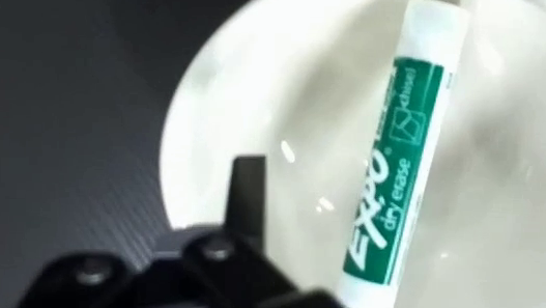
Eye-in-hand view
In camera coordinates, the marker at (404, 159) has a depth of 19.4 cm.
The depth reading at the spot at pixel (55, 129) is 26.8 cm.
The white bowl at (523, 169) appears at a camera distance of 23.7 cm.
